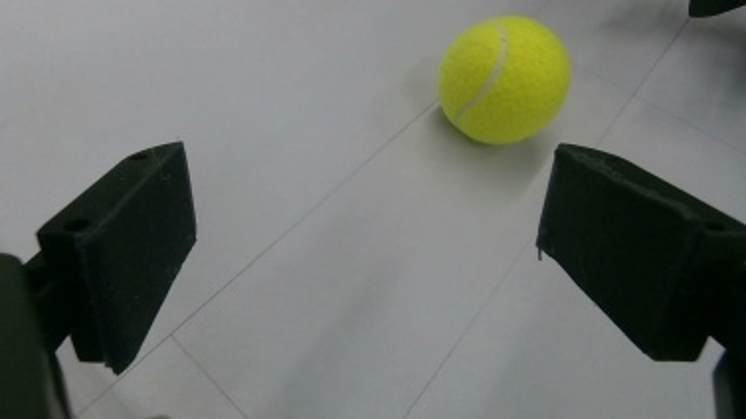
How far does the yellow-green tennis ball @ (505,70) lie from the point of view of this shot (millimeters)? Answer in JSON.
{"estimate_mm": 204}

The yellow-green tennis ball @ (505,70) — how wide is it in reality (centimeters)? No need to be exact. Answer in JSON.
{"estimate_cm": 6}

